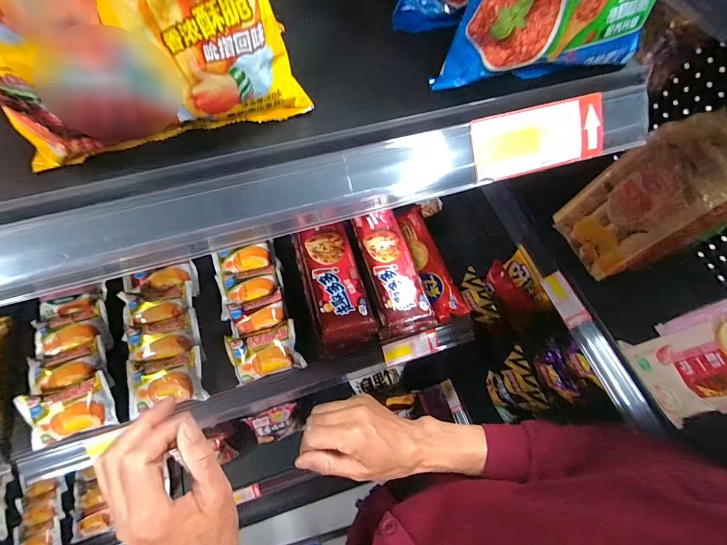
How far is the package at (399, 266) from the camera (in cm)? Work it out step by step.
Opposite edges: (376, 211), (412, 333)
Physical span ≈ 18.8 cm
Span in pixels = √((412 − 376)² + (333 − 211)²) = 127 px
Focal length ≈ 380 px
Distance = focal length × physical span / span in pixels = 380 × 18.8 / 127 = 56.3 cm
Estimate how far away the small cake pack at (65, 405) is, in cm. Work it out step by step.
Opposite edges: (23, 420), (110, 391)
Physical span ≈ 12.8 cm
Span in pixels = √((110 − 23)² + (420 − 391)²) = 92 px
Distance = focal length × physical span / span in pixels = 380 × 12.8 / 92 = 52.9 cm
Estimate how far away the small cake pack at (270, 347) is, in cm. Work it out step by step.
Opposite edges: (228, 358), (295, 339)
Physical span ≈ 10.4 cm
Span in pixels = √((295 − 228)² + (358 − 339)²) = 70 px
Distance = focal length × physical span / span in pixels = 380 × 10.4 / 70 = 56.5 cm
